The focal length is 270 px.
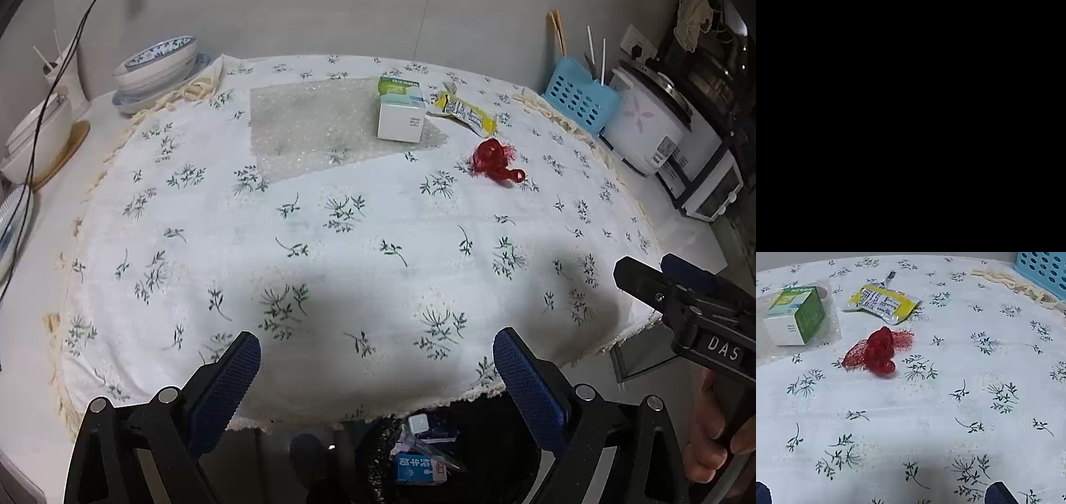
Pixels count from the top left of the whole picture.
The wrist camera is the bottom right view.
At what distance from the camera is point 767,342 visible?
33.4cm

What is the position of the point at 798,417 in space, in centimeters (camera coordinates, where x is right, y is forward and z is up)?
(-11.3, 25.1, -3.9)

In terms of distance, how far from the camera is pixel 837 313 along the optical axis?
376mm

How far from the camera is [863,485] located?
0.682ft

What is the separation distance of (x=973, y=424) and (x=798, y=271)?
460 millimetres

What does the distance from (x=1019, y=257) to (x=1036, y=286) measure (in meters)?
0.09

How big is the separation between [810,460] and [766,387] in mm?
117

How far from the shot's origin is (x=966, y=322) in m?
0.37

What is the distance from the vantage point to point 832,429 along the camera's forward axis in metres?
0.24

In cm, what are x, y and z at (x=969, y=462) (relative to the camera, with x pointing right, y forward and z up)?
(5.3, 22.6, -7.4)

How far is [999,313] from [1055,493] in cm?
27.3

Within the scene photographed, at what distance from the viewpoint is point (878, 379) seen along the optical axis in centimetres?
28.8

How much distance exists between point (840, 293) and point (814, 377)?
19.2 centimetres

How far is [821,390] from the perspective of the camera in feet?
0.90

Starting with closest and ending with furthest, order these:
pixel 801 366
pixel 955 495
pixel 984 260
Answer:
pixel 955 495, pixel 801 366, pixel 984 260

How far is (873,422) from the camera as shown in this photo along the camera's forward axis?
25.1cm

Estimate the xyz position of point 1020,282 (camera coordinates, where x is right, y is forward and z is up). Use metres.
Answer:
(0.199, 0.436, 0.176)

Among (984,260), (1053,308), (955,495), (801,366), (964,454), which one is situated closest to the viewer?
(955,495)

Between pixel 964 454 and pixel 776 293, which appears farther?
pixel 776 293

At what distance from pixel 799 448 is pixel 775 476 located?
0.118ft

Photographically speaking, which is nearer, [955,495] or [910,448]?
[955,495]

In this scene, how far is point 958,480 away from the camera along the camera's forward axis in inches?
8.41

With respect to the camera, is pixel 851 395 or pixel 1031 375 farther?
pixel 1031 375
